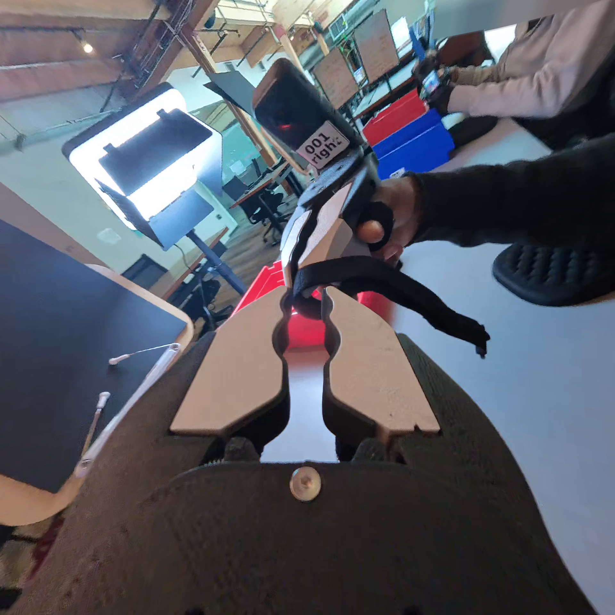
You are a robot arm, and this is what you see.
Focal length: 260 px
Question: Estimate the camera's range to pixel x=104, y=222.
A: 424.8 cm
B: 873.6 cm
Answer: A

Question: What's the depth to pixel x=175, y=209?
A: 135.6 cm
B: 65.9 cm
Answer: B

Question: If you measured straight from pixel x=104, y=222 to pixel x=388, y=244 with a ruler, what would you get?
A: 312.1 cm
B: 543.7 cm
C: 1650.4 cm
D: 947.3 cm
Answer: B

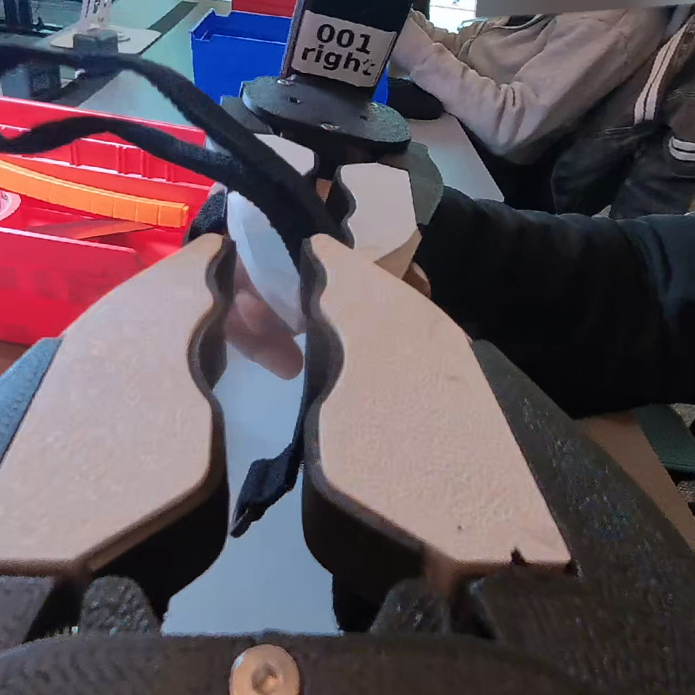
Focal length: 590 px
Question: Estimate the camera's range to pixel x=570, y=377.
A: 41.4 cm
B: 21.8 cm
Answer: A

Question: What's the depth to pixel x=351, y=152?
A: 14.3 cm
B: 22.5 cm
C: 35.4 cm
Answer: B

Question: If you measured straight from pixel x=570, y=377 to pixel x=351, y=152 with a ruler, what would you get?
A: 11.6 cm
B: 25.3 cm
C: 55.1 cm
Answer: B

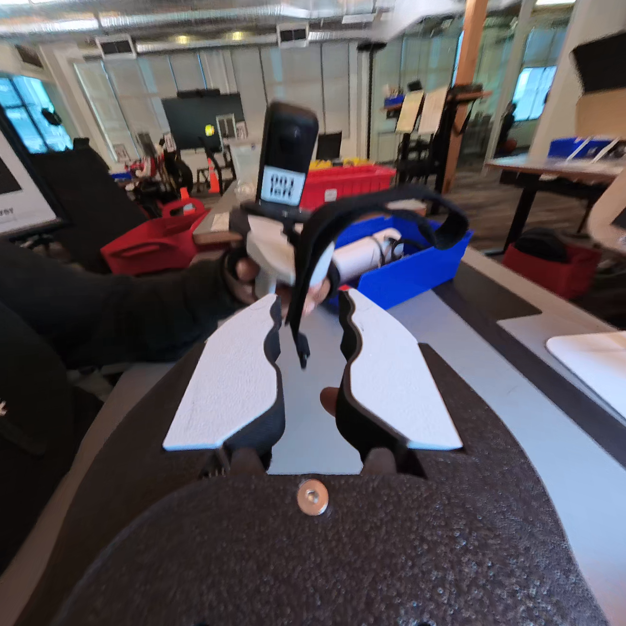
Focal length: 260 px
Question: Estimate the camera's range to pixel x=460, y=358.
A: 55.2 cm
B: 37.5 cm
Answer: B

Question: What's the depth to pixel x=77, y=41?
A: 309.0 cm
B: 455.2 cm
Answer: B

Question: If you measured straight from pixel x=77, y=41 to pixel x=567, y=172 with a ruler, what would you get?
A: 1140.2 cm
B: 742.3 cm
Answer: B

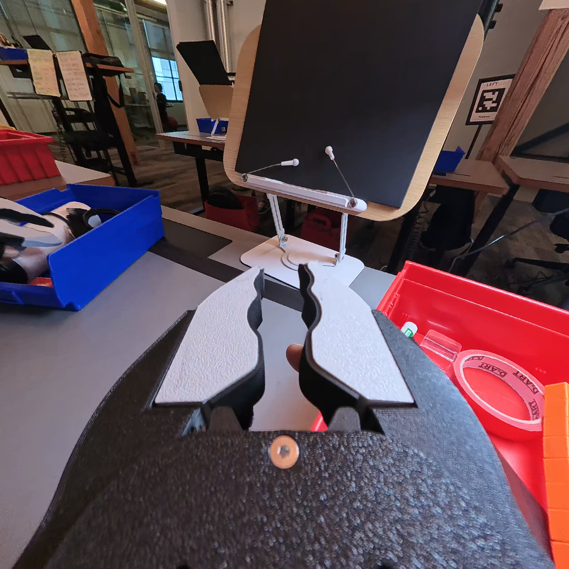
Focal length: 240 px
Question: Estimate the camera's range to pixel x=327, y=304.
A: 4.4 cm
B: 9.7 cm
C: 2.0 cm
D: 0.9 cm
Answer: B

Question: What's the depth to pixel x=47, y=208?
A: 48.3 cm
B: 172.9 cm
C: 327.1 cm
D: 91.4 cm
Answer: A

Question: If you measured straight from pixel x=47, y=208 to pixel x=331, y=120 with a ruler, what would you get?
A: 105.6 cm
B: 57.0 cm
Answer: B

